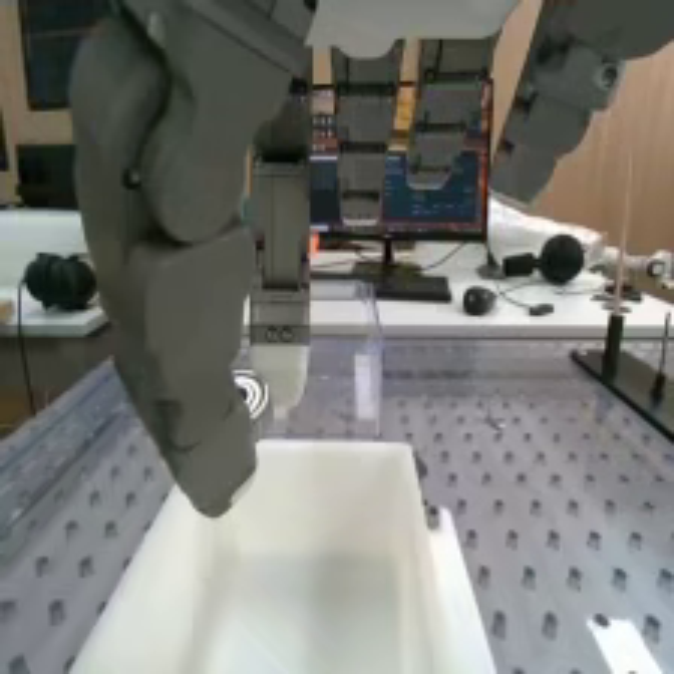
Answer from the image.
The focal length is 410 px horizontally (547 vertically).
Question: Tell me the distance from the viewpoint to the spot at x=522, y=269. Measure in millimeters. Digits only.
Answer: 1103

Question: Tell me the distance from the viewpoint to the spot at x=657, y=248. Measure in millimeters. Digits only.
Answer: 2663

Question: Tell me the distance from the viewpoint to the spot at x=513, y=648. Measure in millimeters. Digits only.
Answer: 182

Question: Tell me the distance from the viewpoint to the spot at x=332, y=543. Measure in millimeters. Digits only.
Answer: 211

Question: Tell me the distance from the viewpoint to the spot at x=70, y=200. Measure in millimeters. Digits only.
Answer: 1104

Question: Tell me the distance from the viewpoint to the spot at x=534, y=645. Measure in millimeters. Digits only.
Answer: 183

